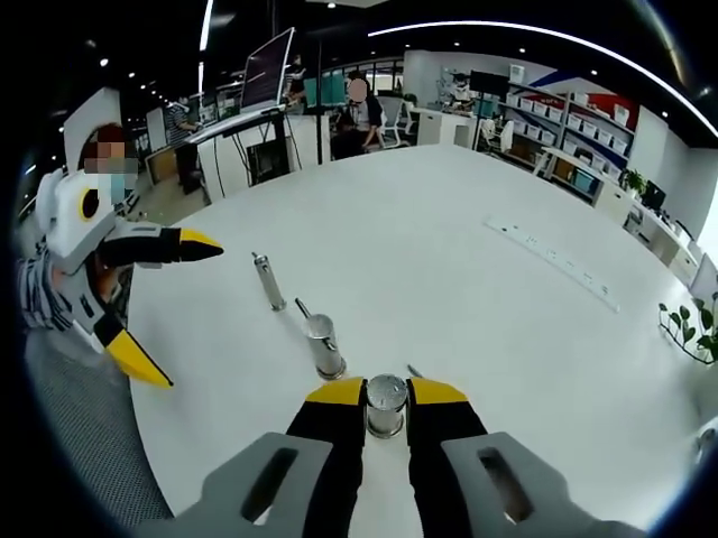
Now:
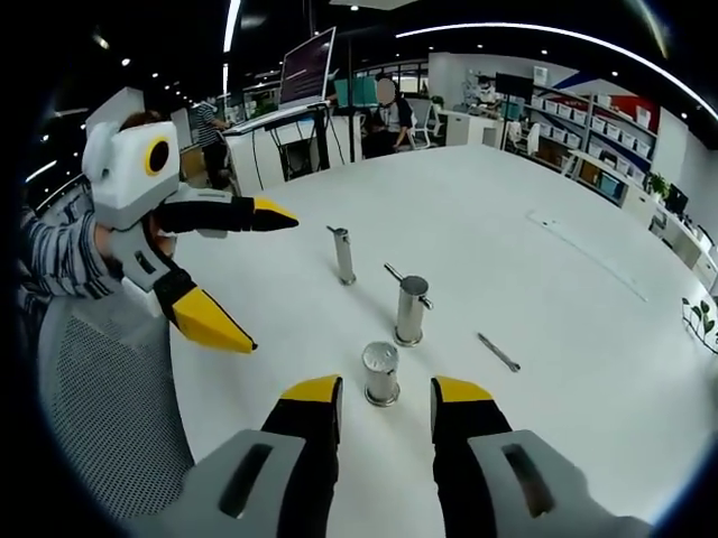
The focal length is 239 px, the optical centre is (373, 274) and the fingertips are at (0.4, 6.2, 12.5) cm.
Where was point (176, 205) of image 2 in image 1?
[114, 242]
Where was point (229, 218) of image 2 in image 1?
[159, 250]
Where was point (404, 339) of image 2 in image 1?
[327, 372]
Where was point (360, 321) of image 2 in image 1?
[289, 349]
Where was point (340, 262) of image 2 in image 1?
[266, 289]
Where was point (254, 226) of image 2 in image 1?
[182, 257]
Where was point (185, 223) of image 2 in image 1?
[125, 260]
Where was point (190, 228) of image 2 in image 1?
[129, 261]
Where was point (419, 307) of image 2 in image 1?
[324, 348]
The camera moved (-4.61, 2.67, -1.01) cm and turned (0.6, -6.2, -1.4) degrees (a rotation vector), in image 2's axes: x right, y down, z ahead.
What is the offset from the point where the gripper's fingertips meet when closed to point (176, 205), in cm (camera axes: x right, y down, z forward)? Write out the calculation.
Match in image 1: (114, 242)
Lens distortion: too large to triangulate
Depth ≈ 14.1 cm
Right of the camera ≈ -16.4 cm
Down from the camera ≈ -5.7 cm
Offset = (right, down, depth) - fingertips = (-16.4, -5.7, 14.1) - (0.4, 6.2, 12.5) = (-16.8, -11.9, 1.6) cm
Would closing now pinch that exact spot? no
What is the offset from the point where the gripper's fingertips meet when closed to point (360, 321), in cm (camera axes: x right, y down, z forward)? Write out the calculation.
Match in image 1: (289, 349)
Lens distortion: too large to triangulate
Depth ≈ 21.8 cm
Right of the camera = (x - centre x) × depth / focal length = (360 - 373) × 21.8 / 239 = -1.2 cm
Down from the camera = (y - centre y) × depth / focal length = (321 - 274) × 21.8 / 239 = 4.3 cm
Offset = (right, down, depth) - fingertips = (-1.2, 4.3, 21.8) - (0.4, 6.2, 12.5) = (-1.6, -1.9, 9.3) cm
Would closing now pinch that exact spot? no
